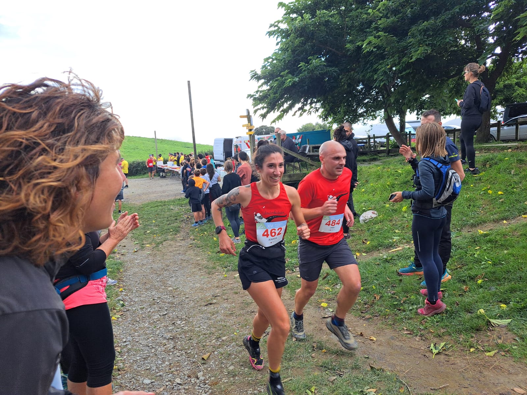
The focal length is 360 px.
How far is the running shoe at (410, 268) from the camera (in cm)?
558.2
